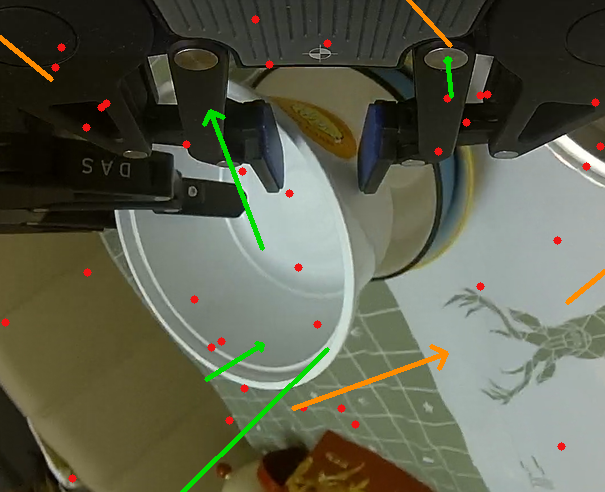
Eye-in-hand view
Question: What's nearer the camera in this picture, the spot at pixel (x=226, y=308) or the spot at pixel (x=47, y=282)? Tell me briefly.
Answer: That would be the spot at pixel (x=226, y=308).

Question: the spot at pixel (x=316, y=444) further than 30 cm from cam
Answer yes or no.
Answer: Yes.

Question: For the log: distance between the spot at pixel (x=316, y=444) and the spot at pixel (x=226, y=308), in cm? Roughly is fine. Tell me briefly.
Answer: Approximately 54 cm.

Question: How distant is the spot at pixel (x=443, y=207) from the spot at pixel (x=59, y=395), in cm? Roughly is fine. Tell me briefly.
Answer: Best guess: 71 cm.

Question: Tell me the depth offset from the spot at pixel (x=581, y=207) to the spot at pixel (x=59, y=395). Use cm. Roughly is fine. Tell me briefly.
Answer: My estimate is 41 cm.

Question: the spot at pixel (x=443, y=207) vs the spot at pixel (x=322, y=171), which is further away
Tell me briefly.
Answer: The spot at pixel (x=443, y=207) is more distant.

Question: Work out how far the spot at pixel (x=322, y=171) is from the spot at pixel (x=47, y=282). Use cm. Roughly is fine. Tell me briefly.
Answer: It comes to 70 cm.

